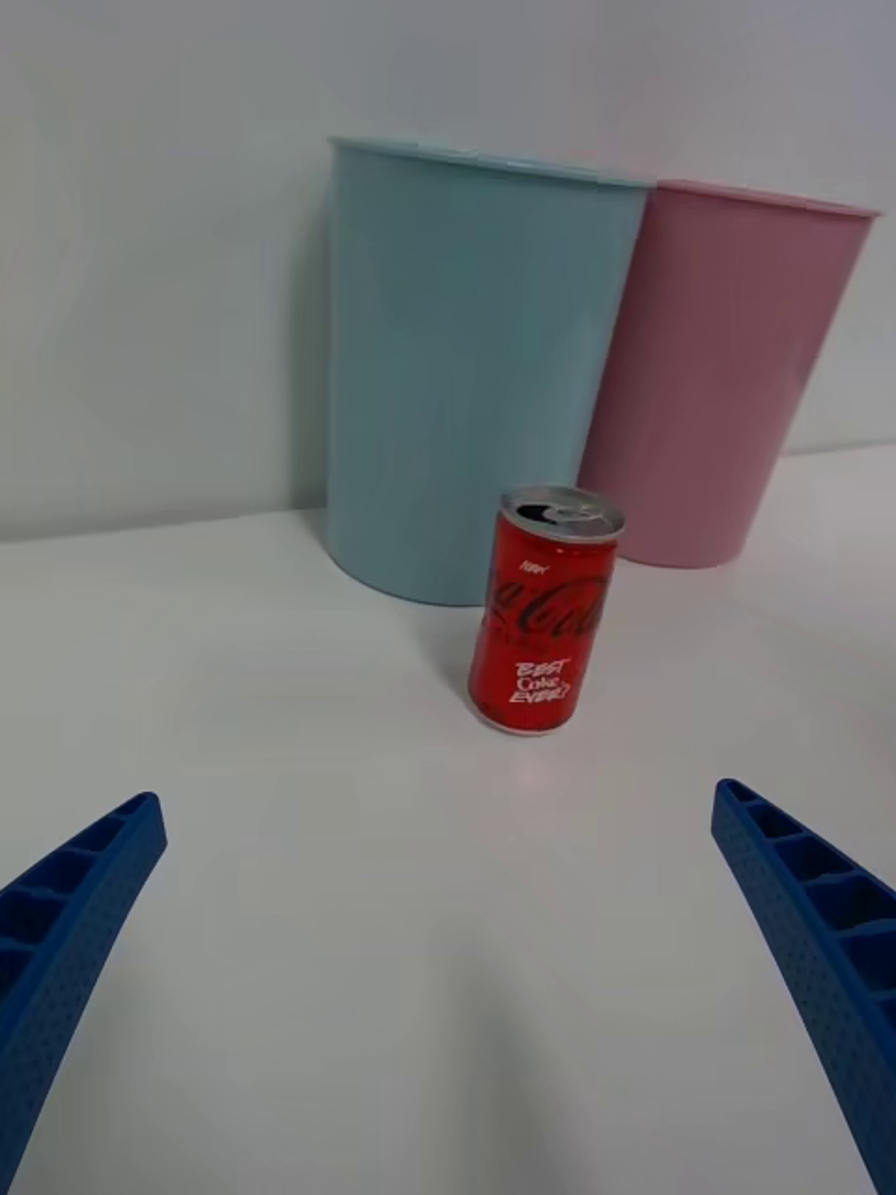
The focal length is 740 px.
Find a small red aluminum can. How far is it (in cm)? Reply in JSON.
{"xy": [551, 566], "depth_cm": 28.6}
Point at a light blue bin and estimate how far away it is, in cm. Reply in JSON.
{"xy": [465, 333], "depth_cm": 34.3}
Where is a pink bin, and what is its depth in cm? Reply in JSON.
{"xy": [719, 322], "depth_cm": 41.1}
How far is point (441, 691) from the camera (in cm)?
35.6
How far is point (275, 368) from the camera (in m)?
0.455
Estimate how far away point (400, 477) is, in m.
0.387
